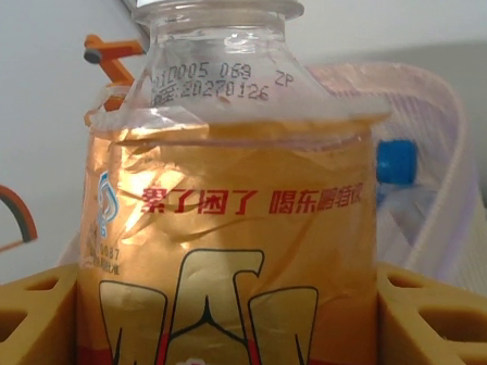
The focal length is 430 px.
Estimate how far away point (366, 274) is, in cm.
7.0
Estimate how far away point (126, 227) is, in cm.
6.3
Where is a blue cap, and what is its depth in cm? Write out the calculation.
Location: (397, 154)
Opposite edges: (396, 140), (396, 184)
Size in the image = 184 − 140 = 44 px
True size ≈ 2.9 cm
Distance from the camera = focal length × true size ÷ size in the image = 430 × 2.9 ÷ 44 = 28.3 cm
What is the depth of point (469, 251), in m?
0.203
